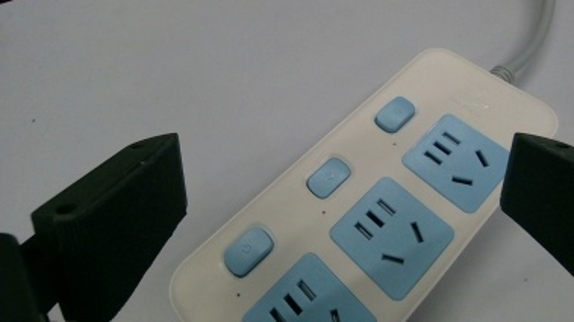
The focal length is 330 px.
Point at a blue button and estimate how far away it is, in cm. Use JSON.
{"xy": [396, 114], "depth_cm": 14.4}
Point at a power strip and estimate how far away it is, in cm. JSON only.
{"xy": [338, 250], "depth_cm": 12.0}
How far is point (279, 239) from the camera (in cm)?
12.4
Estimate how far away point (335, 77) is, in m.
0.199
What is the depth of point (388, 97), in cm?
15.1
